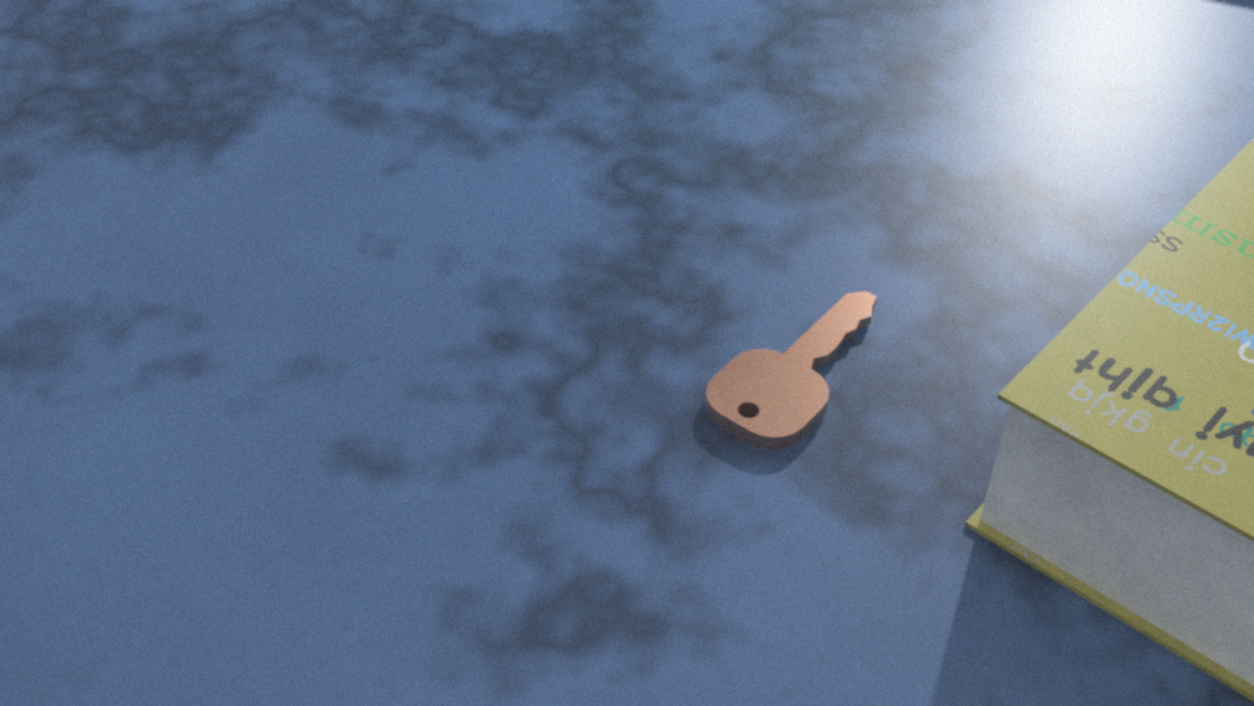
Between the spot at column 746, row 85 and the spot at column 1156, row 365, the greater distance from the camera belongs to the spot at column 746, row 85.
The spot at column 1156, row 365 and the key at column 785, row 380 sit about 2.6 inches from each other.
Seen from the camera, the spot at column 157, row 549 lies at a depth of 10.4 inches.
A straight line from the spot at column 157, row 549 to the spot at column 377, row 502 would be 1.5 inches long.
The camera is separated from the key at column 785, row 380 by 11.4 inches.
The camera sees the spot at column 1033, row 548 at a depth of 10.4 inches.
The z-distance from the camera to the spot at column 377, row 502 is 10.7 inches.
